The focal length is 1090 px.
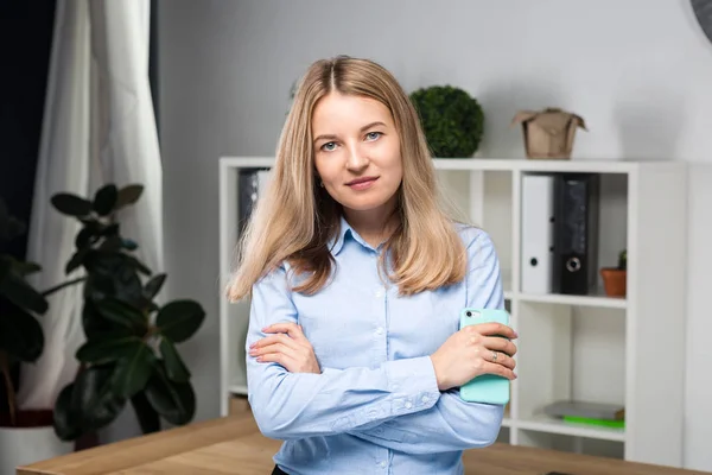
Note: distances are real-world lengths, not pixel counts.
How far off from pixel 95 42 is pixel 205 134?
0.56 metres

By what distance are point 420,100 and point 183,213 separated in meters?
1.35

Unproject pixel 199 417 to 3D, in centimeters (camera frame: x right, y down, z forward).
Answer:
(-63, 73, 444)

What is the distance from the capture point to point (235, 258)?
2119 mm

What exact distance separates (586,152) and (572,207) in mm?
336

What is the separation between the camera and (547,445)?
11.5 feet

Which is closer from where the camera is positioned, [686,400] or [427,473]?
[427,473]

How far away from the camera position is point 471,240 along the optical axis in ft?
5.96

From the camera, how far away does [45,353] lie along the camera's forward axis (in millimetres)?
4098

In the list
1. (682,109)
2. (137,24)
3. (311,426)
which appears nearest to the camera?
(311,426)

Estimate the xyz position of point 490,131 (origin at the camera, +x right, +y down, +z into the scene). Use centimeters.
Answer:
(46, -36, 371)

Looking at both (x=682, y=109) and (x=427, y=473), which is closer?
(x=427, y=473)

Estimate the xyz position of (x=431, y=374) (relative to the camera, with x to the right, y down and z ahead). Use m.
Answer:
(0.12, 0.21, 1.67)

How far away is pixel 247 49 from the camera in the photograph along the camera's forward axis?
4.22m

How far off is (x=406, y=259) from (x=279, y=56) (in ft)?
8.28

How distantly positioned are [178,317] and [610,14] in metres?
1.82

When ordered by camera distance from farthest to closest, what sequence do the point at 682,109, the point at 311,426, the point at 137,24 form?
the point at 137,24 → the point at 682,109 → the point at 311,426

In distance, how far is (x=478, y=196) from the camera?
3.65 m

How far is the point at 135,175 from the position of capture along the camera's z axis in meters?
4.14

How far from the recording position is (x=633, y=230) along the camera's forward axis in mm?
3107

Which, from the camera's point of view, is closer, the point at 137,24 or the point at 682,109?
the point at 682,109

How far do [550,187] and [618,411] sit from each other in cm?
73

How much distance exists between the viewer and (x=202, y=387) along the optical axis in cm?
443
